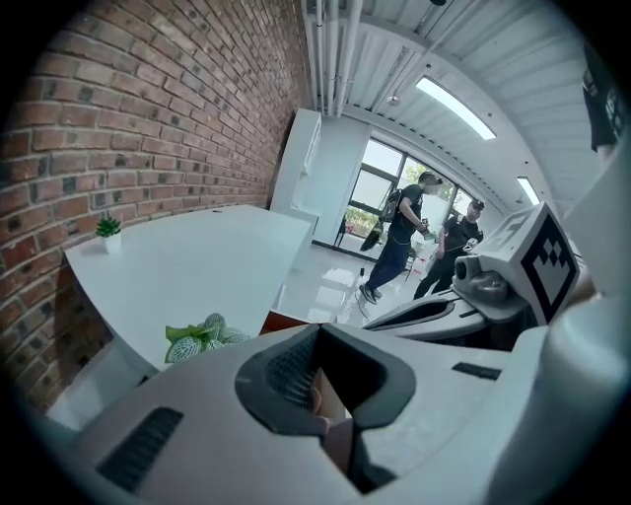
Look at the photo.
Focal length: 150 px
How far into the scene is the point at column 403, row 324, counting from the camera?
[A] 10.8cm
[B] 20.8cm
[A] 10.8cm
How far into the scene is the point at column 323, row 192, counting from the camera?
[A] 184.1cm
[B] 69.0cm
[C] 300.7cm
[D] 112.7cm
[C] 300.7cm
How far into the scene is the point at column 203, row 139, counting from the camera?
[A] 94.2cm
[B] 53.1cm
[B] 53.1cm
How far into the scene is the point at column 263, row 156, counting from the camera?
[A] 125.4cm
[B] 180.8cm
[A] 125.4cm
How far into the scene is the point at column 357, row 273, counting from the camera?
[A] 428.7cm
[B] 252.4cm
[B] 252.4cm
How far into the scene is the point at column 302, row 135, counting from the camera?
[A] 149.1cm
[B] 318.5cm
[A] 149.1cm
